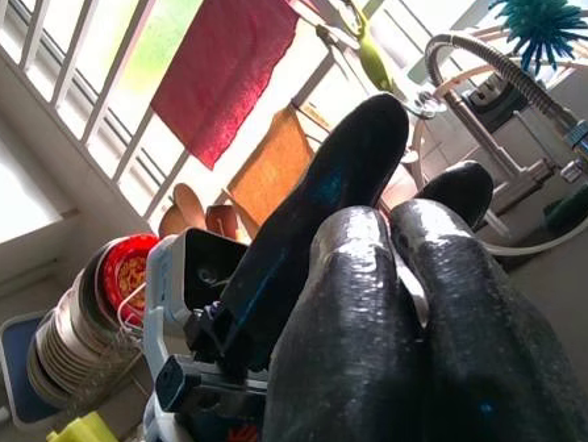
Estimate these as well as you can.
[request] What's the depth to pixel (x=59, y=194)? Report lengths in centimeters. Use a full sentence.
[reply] The depth of pixel (x=59, y=194) is 114.4 centimeters.
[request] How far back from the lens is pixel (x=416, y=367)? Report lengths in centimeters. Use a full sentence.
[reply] Relative to the camera, pixel (x=416, y=367) sits at a depth of 6.0 centimeters.
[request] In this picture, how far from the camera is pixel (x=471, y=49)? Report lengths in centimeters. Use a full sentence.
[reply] The range from the camera to pixel (x=471, y=49) is 43.6 centimeters.
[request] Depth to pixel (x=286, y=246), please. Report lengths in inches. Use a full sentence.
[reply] From where the picture was taken, pixel (x=286, y=246) is about 6.0 inches away.
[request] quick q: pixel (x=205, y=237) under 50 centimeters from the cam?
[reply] yes
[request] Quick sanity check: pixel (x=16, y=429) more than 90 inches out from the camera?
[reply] no
